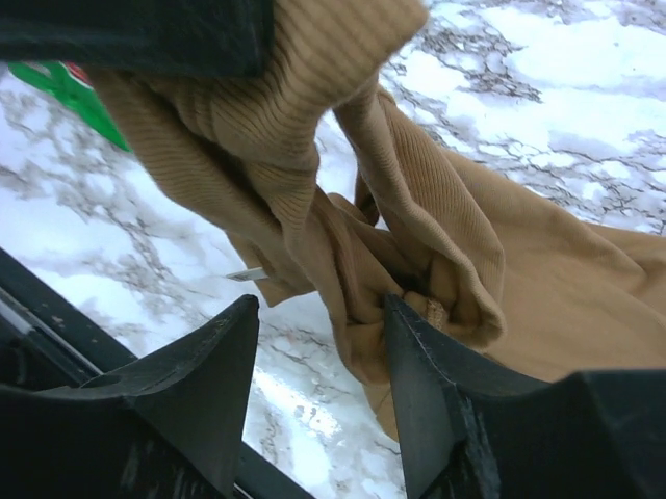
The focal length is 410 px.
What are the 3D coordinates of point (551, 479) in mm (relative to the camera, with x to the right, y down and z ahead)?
(22, 23, 41)

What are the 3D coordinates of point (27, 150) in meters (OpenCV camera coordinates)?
(-0.341, -0.112, 0.446)

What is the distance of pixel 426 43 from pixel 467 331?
11.77 inches

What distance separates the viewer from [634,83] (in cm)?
33.9

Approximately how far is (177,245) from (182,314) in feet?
0.21

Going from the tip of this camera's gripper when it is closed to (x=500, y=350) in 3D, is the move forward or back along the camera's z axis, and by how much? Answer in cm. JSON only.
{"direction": "forward", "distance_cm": 12.6}

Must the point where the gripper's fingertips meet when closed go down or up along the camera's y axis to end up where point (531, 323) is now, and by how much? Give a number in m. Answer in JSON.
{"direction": "down", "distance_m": 0.030}

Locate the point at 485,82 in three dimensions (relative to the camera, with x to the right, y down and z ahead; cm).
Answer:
(13.4, -15.2, 36.4)

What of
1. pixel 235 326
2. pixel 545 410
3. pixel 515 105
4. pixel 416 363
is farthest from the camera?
pixel 515 105

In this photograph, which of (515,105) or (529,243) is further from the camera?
(515,105)

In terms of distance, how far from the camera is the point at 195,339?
102 mm

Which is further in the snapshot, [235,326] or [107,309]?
[107,309]

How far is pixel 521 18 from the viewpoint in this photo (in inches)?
14.65

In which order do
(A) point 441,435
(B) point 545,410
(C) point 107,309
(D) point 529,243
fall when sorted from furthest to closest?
(C) point 107,309
(D) point 529,243
(A) point 441,435
(B) point 545,410

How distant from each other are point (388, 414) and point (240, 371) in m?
0.20

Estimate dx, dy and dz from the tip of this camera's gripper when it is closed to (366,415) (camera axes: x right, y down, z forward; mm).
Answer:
(30, 108, 169)

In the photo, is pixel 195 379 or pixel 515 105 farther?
pixel 515 105

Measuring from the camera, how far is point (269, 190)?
9.6cm

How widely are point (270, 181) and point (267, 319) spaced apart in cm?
27.2

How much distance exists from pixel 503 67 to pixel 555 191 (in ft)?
0.41

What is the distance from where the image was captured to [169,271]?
0.38 meters

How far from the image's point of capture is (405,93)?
37.6 cm

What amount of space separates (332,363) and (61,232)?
1.014 ft

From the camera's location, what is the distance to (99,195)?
16.30 inches

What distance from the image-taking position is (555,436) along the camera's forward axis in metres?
0.04

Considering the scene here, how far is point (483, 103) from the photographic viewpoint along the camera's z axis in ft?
1.18

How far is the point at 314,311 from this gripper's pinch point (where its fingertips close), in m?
0.20
